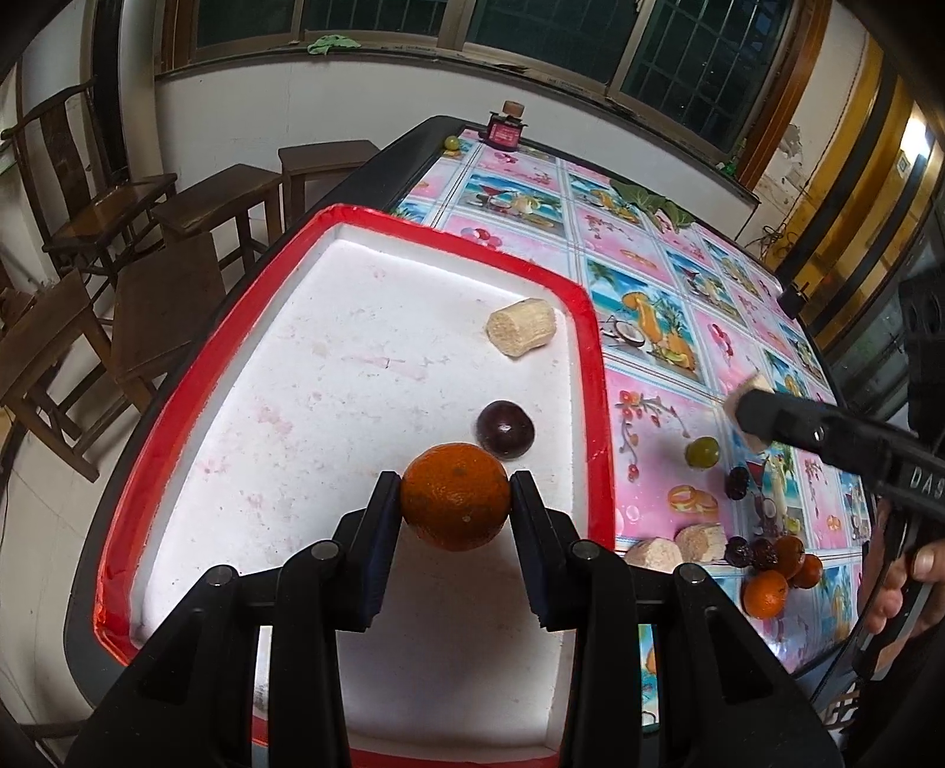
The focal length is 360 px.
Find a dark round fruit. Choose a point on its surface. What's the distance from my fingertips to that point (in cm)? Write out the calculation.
Where the fingertips would meet: at (453, 482), depth ≈ 13.1 cm
Dark round fruit: at (503, 428), depth ≈ 17.3 cm
Ahead = object depth - fingertip depth = 17.3 - 13.1 = 4.2 cm
Right of the fingertips ≈ 2.4 cm
Down from the fingertips ≈ -1.5 cm
Total distance = √(ahead² + right² + down²) = √(4.2² + 2.4² + (-1.5)²) = 5.1 cm
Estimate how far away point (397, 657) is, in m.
0.119
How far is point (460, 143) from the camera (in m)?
0.502
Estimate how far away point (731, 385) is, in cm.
29.2
